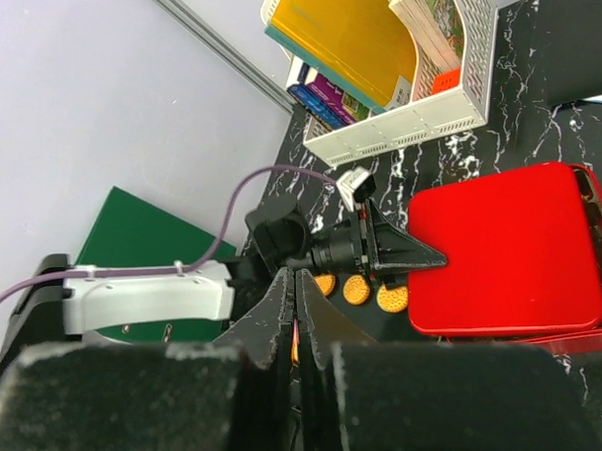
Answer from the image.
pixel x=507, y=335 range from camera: 387 mm
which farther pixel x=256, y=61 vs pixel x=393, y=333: Pixel x=256, y=61
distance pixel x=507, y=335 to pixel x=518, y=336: 11 mm
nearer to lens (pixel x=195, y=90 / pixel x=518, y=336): Pixel x=518, y=336
